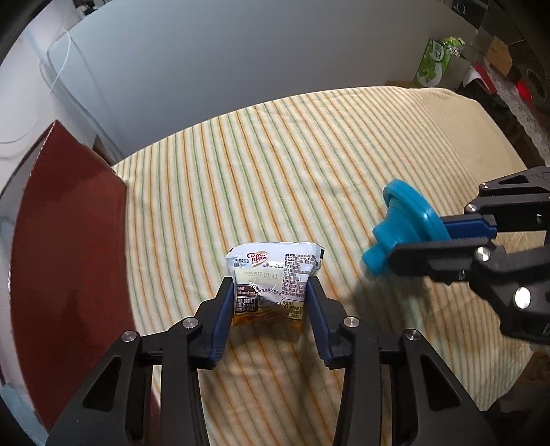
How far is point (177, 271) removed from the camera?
135 mm

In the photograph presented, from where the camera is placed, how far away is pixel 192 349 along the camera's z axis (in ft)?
0.217

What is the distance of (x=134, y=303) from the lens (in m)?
0.128

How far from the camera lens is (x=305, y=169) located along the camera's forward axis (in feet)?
0.505

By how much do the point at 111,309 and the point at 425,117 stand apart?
1.135 feet

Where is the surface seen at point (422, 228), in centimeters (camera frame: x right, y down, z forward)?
(7.1, 0.0, 8.1)

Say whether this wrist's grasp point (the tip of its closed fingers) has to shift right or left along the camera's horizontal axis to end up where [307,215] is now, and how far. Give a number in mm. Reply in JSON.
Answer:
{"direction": "right", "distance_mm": 25}

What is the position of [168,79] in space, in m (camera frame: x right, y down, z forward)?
(-0.250, -0.363, 0.376)

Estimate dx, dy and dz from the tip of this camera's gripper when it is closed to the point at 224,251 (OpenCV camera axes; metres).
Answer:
(-0.030, -0.020, 0.007)

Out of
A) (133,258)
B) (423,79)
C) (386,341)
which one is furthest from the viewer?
(423,79)

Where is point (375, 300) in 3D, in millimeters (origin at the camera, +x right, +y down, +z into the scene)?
(68, 47, 120)

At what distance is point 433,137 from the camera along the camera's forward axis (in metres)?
0.163

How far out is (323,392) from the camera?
0.335 ft

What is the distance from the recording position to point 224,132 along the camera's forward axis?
174 millimetres

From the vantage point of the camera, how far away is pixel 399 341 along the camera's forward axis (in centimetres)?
6.5

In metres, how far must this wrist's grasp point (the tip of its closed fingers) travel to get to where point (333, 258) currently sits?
0.043

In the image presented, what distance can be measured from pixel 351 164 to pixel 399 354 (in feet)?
0.452

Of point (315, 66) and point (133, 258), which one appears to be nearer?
point (133, 258)

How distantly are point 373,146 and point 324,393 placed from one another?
0.635 ft

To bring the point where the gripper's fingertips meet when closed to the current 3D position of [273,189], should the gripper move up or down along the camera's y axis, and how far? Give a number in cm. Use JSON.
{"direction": "up", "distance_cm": 6.3}

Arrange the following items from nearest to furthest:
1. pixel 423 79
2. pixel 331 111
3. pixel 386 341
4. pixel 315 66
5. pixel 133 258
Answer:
1. pixel 386 341
2. pixel 133 258
3. pixel 331 111
4. pixel 315 66
5. pixel 423 79

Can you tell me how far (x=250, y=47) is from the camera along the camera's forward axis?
37.4 cm

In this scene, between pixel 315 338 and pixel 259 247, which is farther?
pixel 259 247

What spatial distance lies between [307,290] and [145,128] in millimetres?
612

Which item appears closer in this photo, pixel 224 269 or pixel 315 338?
pixel 315 338

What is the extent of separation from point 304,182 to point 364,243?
0.061m

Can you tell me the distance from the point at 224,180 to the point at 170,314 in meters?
0.106
